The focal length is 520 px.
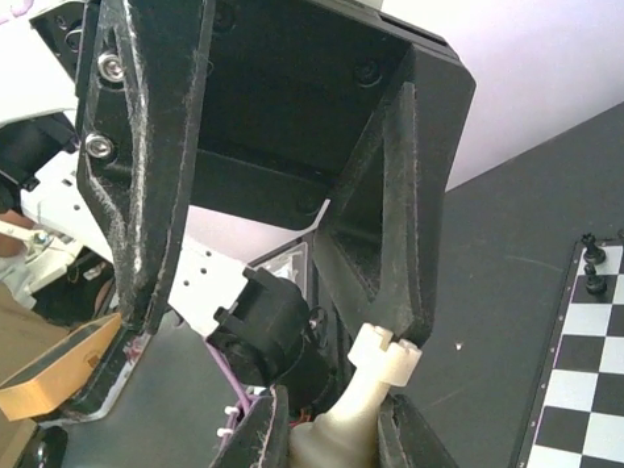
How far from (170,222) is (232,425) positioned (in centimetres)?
52.1

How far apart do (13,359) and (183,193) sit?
3.333 metres

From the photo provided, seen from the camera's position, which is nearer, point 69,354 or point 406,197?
point 406,197

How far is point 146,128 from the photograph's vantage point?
0.089m

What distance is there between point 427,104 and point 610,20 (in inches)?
25.52

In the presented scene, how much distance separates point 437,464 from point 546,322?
42.3cm

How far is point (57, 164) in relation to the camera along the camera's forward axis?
426 mm

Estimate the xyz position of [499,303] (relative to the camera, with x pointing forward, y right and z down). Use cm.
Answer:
(48.7, 17.9, 6.6)

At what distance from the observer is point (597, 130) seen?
0.594 meters

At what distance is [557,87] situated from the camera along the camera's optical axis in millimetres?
666

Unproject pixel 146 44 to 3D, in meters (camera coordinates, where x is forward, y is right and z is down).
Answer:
(0.094, -0.030, -0.035)

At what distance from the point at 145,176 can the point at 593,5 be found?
2.273ft

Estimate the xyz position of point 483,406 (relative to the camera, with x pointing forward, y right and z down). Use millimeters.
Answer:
(414, 140, 141)

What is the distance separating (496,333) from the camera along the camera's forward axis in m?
0.462

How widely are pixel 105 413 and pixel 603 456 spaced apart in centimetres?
65.3

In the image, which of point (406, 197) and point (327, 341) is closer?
point (406, 197)

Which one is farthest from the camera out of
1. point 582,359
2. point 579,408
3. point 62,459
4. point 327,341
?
point 62,459

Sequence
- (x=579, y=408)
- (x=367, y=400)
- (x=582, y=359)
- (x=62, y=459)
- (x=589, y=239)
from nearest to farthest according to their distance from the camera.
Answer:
(x=367, y=400), (x=579, y=408), (x=582, y=359), (x=589, y=239), (x=62, y=459)

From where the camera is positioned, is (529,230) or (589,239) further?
(529,230)

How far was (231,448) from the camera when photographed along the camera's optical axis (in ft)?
0.229

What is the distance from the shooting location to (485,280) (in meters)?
0.518

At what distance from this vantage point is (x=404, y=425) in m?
0.075

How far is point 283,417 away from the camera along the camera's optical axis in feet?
0.263
